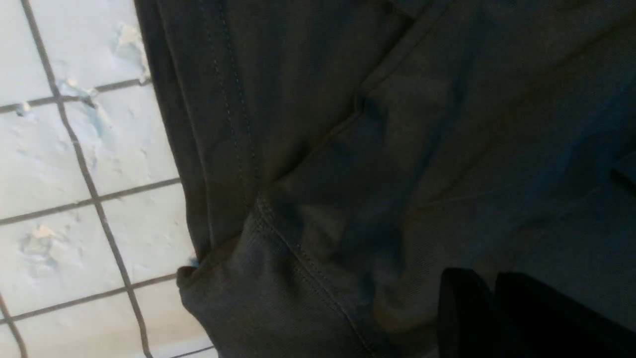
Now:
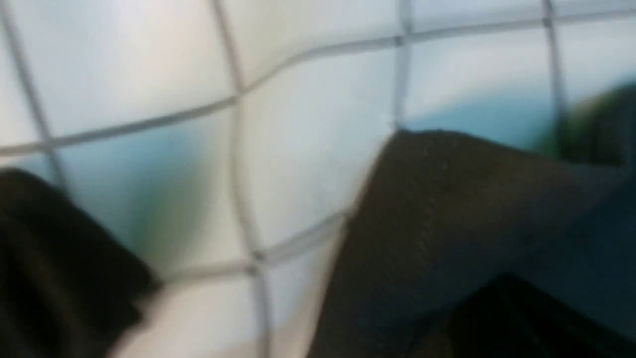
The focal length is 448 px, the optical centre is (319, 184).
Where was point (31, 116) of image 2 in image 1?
out of view
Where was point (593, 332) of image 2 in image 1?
on the gripper
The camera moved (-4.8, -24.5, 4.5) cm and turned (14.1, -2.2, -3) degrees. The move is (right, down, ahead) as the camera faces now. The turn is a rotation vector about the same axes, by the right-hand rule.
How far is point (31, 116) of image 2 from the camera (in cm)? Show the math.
Match in image 1: out of view, so can't triangulate
Depth by eye ≈ 9.5 cm
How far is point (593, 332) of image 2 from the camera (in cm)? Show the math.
Match in image 1: it moves with the camera, so can't triangulate
Depth by eye ≈ 8.1 cm
